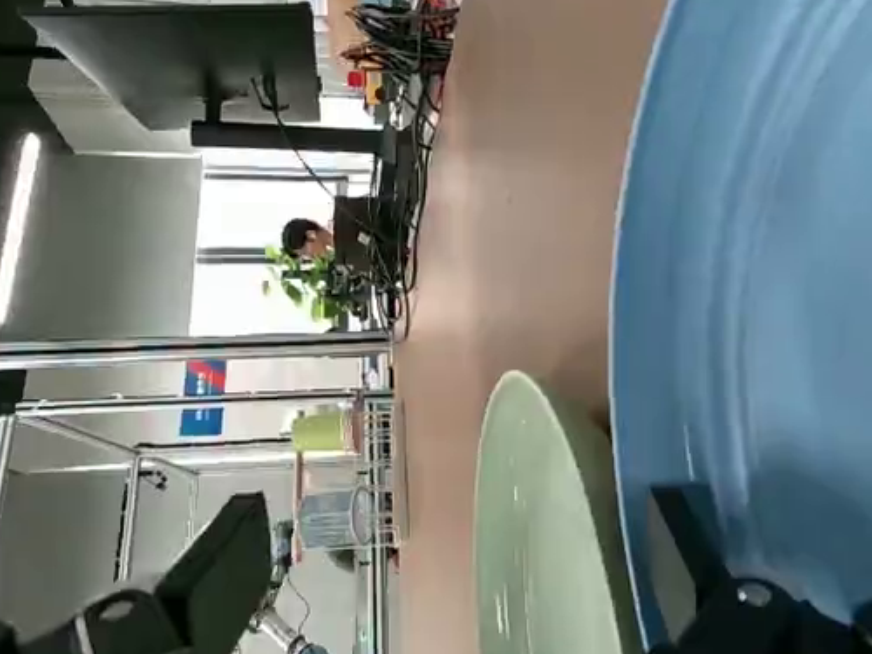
**Teleop here — fingers closer to the blue plate @ (x=836, y=276) or the green IKEA plate @ (x=557, y=616)?**
blue plate

